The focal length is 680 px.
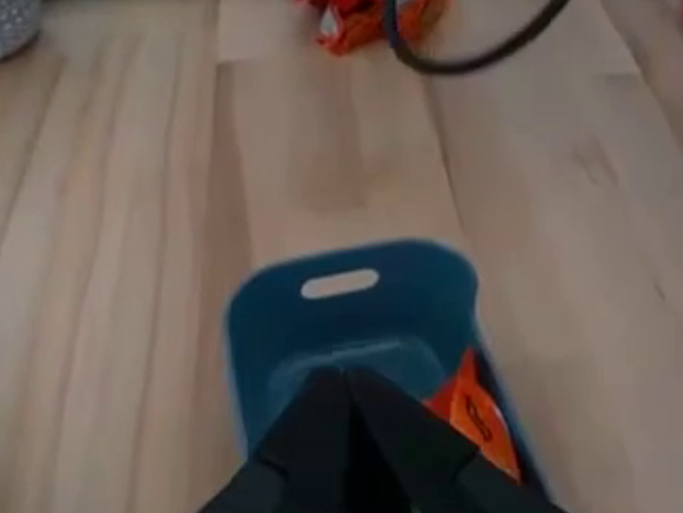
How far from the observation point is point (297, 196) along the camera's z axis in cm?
39.1

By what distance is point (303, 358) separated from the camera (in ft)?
1.04

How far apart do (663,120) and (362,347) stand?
246 mm

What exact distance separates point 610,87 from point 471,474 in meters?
0.43

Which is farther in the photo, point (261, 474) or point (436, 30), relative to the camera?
point (436, 30)

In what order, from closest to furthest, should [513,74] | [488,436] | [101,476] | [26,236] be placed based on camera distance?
1. [488,436]
2. [101,476]
3. [26,236]
4. [513,74]

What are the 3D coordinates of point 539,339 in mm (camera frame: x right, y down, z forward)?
(91, 39, 329)

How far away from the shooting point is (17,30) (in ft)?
1.55

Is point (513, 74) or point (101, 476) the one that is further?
point (513, 74)

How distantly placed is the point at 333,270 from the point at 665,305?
167 mm

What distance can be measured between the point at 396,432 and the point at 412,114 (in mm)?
375

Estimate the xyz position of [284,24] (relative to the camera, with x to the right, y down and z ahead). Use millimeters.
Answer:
(-43, -171, 507)

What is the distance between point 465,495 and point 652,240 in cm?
33.7

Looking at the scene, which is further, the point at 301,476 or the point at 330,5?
the point at 330,5

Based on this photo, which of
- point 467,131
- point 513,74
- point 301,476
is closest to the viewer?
point 301,476

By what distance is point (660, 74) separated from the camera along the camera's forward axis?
0.46 m

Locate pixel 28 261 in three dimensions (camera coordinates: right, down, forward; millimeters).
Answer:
(-173, 3, 360)

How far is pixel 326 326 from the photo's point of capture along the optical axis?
31.0 cm

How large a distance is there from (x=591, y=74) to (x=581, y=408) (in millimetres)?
248

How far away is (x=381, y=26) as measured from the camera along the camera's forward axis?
48.9 centimetres

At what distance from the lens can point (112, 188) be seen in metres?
0.40

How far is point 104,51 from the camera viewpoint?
0.49 meters

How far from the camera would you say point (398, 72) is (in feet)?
1.53
